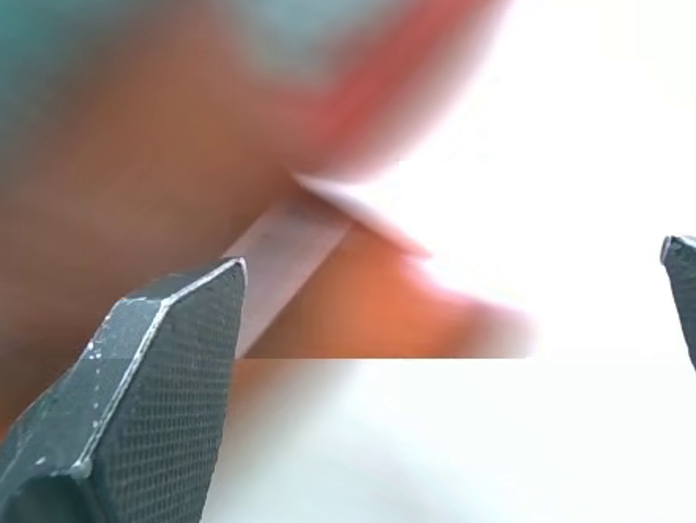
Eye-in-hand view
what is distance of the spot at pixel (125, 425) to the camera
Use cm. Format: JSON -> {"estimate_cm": 6.5}
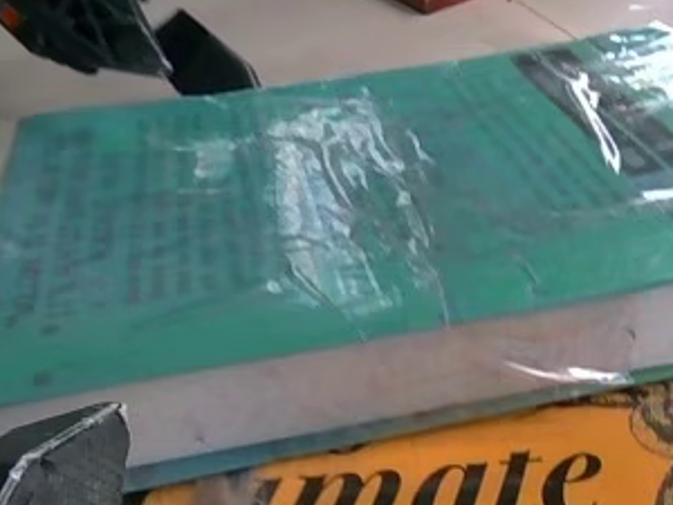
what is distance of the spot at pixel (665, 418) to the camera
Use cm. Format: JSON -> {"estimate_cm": 20.7}
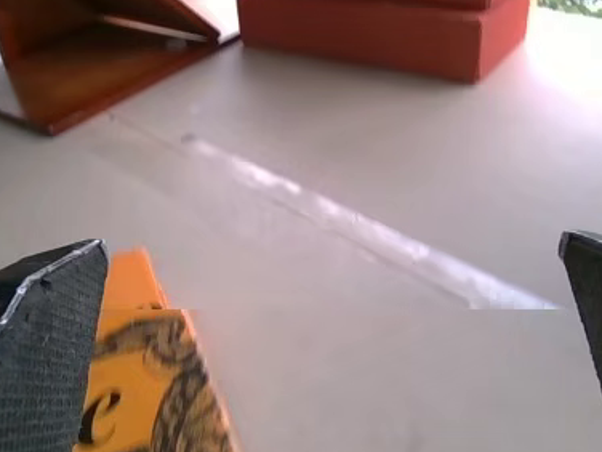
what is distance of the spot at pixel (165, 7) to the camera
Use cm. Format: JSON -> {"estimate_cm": 52.7}
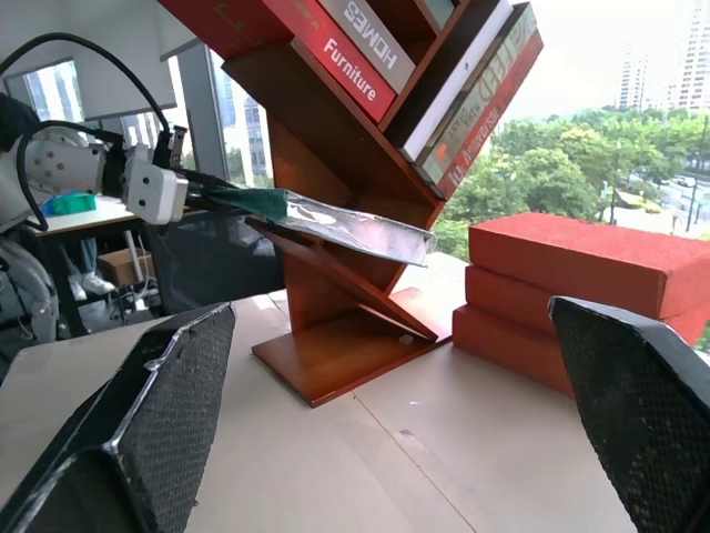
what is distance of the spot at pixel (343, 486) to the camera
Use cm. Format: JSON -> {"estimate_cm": 35.6}
